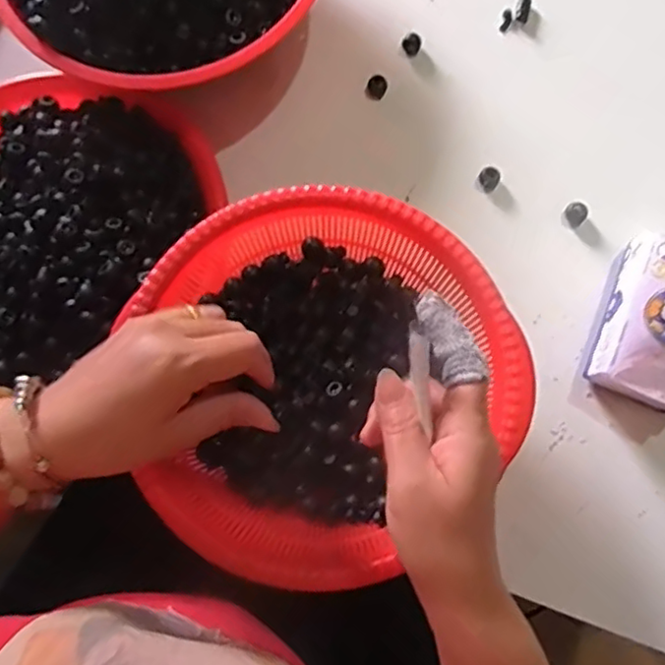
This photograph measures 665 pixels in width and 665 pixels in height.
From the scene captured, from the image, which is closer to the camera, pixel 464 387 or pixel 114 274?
pixel 464 387

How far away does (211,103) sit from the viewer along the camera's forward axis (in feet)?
1.676

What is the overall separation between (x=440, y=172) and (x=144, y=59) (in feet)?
0.766

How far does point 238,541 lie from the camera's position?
36.8 centimetres

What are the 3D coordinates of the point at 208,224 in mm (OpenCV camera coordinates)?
(-78, -68, 405)

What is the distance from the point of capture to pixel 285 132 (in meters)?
0.513

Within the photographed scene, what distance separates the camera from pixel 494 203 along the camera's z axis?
495 mm

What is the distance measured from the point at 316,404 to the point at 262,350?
0.388 feet

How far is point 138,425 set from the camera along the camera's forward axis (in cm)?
31.0

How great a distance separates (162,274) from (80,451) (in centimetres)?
13.5

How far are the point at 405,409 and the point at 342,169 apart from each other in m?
0.261

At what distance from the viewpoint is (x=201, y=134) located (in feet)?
1.643

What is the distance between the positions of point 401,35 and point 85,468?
40.4 cm

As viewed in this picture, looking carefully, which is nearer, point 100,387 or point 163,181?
point 100,387

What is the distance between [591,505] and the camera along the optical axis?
441mm

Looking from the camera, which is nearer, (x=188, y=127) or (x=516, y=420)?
(x=516, y=420)

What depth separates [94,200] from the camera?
1.508 ft

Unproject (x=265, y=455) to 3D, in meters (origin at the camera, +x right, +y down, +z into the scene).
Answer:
(-0.046, 0.084, 0.439)

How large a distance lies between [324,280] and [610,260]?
0.212 meters

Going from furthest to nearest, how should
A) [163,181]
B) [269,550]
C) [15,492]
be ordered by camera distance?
[163,181], [269,550], [15,492]

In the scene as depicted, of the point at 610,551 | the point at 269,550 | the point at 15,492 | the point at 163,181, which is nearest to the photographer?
the point at 15,492

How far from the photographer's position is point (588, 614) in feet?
1.356

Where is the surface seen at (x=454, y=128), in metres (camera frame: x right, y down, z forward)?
(0.097, -0.161, 0.509)
